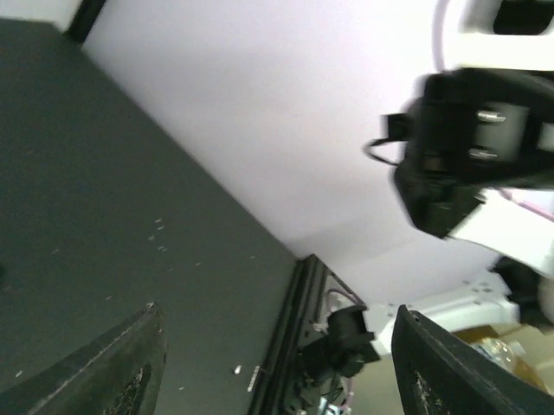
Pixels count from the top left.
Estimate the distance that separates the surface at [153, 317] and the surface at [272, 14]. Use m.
0.667 m

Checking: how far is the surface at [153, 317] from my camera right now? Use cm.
8.9 cm

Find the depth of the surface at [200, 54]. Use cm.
68.2 cm

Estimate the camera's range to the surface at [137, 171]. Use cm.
58.6 cm

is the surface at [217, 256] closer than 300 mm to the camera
no

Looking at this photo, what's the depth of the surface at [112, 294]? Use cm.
42.1 cm

